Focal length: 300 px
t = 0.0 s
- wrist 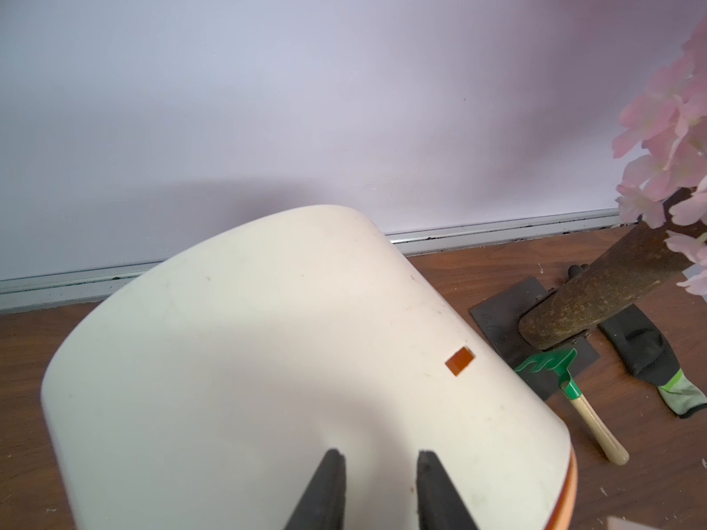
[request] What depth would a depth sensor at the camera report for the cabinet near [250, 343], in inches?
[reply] 5.0 inches
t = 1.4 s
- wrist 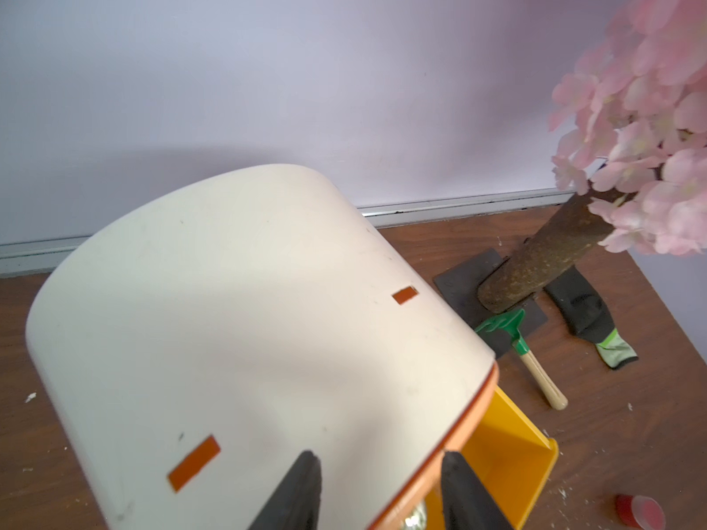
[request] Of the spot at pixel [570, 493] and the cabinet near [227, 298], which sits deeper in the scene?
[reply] The spot at pixel [570, 493]
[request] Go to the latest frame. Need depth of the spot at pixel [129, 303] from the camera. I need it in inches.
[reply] 5.7 inches
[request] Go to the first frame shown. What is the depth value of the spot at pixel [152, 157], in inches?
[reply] 11.5 inches
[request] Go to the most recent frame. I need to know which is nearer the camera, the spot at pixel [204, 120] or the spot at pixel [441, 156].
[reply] The spot at pixel [204, 120]
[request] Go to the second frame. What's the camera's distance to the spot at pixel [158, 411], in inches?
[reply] 4.8 inches
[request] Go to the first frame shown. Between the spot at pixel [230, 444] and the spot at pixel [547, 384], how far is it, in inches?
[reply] 16.2 inches
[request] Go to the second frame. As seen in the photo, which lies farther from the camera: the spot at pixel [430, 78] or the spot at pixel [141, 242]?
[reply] The spot at pixel [430, 78]
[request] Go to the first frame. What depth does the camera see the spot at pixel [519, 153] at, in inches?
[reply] 14.9 inches
